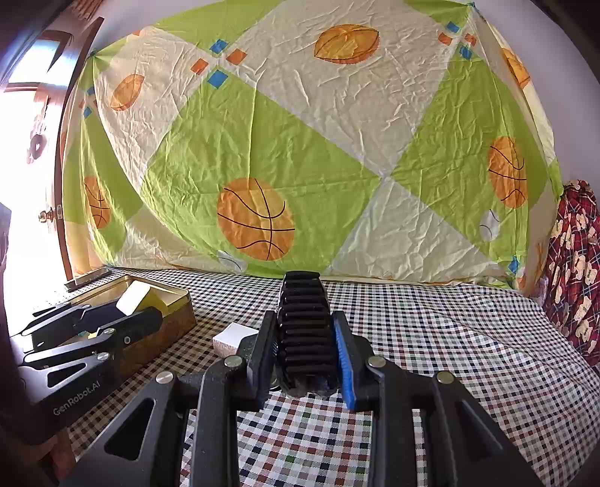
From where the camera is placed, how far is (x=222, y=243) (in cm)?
44.2

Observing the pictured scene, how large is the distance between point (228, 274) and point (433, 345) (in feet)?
1.381

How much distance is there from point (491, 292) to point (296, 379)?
0.455m

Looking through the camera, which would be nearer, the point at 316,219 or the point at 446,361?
the point at 446,361

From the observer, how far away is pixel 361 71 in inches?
12.42

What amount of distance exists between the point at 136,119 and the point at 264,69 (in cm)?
33.2

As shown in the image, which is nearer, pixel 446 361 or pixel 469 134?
pixel 446 361

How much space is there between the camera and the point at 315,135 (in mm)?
362

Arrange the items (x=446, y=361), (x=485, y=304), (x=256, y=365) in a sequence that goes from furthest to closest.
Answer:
(x=485, y=304) → (x=446, y=361) → (x=256, y=365)

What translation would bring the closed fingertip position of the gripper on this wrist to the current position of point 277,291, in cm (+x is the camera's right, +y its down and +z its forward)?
(-4.7, 2.4, 28.9)

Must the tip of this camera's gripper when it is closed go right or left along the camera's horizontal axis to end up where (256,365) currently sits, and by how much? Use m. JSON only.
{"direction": "left", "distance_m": 0.018}

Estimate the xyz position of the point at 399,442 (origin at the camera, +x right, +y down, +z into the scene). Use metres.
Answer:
(0.025, 0.047, 0.040)

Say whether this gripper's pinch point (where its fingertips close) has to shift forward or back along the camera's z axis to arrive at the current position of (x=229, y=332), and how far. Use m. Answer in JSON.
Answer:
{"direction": "forward", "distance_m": 0.125}

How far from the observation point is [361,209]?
39.0cm

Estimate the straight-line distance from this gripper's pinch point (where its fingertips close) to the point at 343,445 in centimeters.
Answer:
11.7

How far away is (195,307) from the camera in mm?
354

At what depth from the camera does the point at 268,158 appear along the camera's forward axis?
15.02 inches

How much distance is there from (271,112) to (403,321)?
0.417 m

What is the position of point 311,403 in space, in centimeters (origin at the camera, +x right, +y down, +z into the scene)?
(0.8, 13.5, 18.3)

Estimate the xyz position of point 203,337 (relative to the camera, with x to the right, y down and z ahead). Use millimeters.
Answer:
(-134, 107, 278)

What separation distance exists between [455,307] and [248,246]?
39.6 centimetres

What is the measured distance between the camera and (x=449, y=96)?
0.987ft

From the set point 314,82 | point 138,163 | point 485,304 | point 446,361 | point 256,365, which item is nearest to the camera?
point 256,365

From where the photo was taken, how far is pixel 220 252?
458 mm

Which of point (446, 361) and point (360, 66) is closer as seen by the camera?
point (446, 361)

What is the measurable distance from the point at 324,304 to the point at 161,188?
47.5cm

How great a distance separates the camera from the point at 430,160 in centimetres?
34.7
